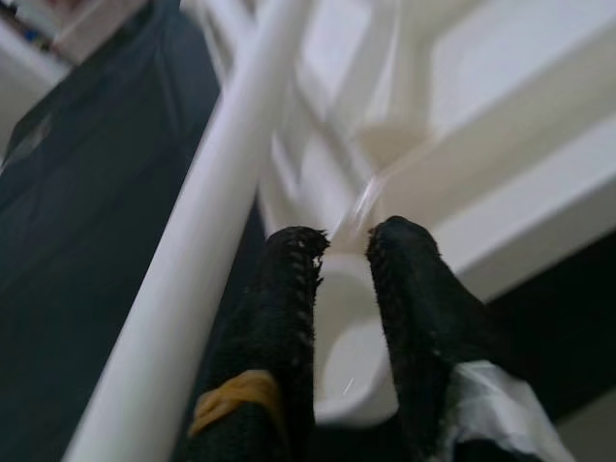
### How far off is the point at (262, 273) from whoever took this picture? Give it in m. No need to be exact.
Approximately 0.07 m

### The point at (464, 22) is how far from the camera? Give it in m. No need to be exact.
Approximately 0.23 m

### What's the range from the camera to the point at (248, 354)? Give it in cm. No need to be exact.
Approximately 6 cm

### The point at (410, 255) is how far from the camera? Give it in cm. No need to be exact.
Approximately 8 cm

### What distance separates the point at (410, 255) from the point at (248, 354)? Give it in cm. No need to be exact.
Approximately 4 cm

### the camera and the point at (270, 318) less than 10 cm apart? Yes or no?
Yes

